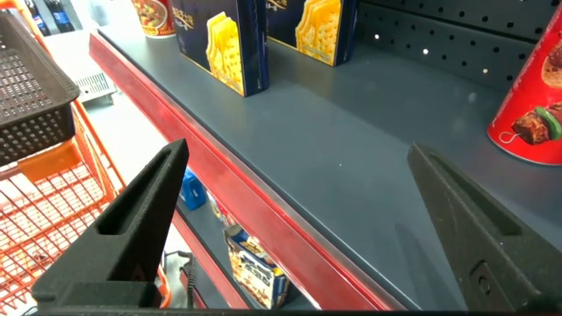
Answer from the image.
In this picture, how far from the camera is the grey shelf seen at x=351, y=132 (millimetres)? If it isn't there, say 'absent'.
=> 251
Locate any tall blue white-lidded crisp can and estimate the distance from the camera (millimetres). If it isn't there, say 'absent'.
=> absent
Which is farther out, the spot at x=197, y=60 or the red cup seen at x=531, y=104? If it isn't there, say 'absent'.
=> spot at x=197, y=60
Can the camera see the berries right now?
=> No.
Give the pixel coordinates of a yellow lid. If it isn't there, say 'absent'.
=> absent
